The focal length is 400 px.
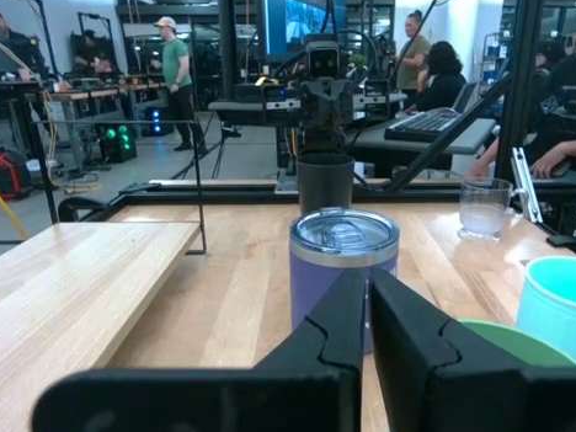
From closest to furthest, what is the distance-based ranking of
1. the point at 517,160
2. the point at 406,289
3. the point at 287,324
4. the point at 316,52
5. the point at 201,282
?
the point at 406,289
the point at 287,324
the point at 201,282
the point at 316,52
the point at 517,160

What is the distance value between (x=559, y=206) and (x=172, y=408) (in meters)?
0.879

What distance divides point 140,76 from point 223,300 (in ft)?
16.087

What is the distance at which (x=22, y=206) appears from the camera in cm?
356.1

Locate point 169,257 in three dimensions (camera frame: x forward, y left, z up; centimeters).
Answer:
(45.4, 12.9, -4.6)

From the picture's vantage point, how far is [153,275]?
418 millimetres

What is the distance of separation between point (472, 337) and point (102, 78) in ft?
17.861

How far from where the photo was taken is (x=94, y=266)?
0.440 meters

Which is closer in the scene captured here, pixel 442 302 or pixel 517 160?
pixel 442 302

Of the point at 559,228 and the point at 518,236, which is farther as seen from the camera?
the point at 559,228

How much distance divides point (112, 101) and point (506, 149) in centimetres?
545.5

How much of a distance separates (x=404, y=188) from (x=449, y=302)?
0.381 m

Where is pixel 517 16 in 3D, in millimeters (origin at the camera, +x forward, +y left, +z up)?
(632, -386, 336)

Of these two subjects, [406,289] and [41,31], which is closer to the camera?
[406,289]

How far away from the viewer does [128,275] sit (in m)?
0.419

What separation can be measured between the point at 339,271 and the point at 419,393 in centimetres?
25.8

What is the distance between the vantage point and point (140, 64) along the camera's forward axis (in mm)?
4683

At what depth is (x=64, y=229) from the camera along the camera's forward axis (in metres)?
0.546

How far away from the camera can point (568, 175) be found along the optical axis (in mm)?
814

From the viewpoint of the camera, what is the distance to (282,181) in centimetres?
82.7

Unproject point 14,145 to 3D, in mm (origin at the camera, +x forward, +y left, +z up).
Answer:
(4136, 2641, 679)

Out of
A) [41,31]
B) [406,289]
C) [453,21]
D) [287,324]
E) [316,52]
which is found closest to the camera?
[406,289]

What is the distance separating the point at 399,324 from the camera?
7.2 centimetres
